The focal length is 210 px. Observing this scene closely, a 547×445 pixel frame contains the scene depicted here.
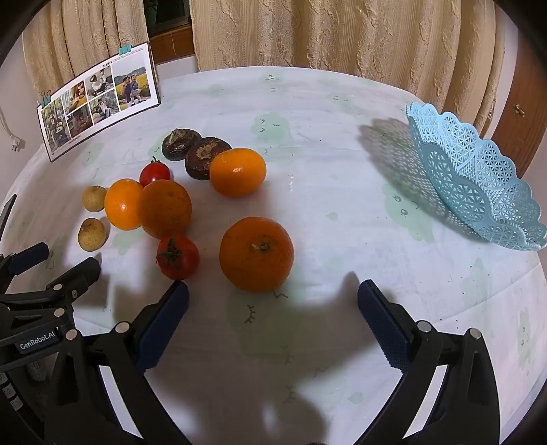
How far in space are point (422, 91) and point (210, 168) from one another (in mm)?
854

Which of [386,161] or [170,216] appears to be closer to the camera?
[170,216]

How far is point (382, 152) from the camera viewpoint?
196mm

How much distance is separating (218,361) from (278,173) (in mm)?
145

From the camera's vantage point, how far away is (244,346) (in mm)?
97

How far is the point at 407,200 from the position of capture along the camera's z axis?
154 mm

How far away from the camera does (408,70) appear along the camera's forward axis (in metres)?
0.467

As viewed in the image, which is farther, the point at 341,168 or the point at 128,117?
the point at 128,117

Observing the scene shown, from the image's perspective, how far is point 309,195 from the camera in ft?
0.514

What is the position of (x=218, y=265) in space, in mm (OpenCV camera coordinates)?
(-32, 25, 125)

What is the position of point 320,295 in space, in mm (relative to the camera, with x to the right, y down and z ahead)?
(28, 40, 112)

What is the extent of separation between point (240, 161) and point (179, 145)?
8.5 cm

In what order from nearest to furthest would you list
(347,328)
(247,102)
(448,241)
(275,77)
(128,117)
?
(347,328)
(448,241)
(247,102)
(128,117)
(275,77)

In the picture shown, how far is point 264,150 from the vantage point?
19.4cm

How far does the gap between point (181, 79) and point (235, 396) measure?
1.681 ft

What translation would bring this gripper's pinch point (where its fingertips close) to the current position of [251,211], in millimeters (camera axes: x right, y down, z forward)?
(-15, -46, 20)

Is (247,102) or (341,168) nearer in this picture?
(341,168)

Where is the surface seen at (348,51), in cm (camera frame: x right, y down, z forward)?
(24.6, -54.6, 46.2)

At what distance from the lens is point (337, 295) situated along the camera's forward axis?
11.1 centimetres

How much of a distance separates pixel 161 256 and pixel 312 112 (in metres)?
0.252

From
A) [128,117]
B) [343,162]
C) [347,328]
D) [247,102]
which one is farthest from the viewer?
[128,117]

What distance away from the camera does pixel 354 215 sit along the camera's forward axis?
0.145 metres

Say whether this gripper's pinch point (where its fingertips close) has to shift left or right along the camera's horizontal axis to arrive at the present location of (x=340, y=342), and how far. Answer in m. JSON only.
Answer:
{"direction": "right", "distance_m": 0.036}

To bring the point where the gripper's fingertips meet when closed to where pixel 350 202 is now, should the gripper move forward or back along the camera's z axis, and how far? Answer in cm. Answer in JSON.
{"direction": "forward", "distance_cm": 2.3}

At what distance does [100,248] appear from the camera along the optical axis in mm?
131

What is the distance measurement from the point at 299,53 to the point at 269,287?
0.688 metres

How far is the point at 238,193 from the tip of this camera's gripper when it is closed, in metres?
0.066
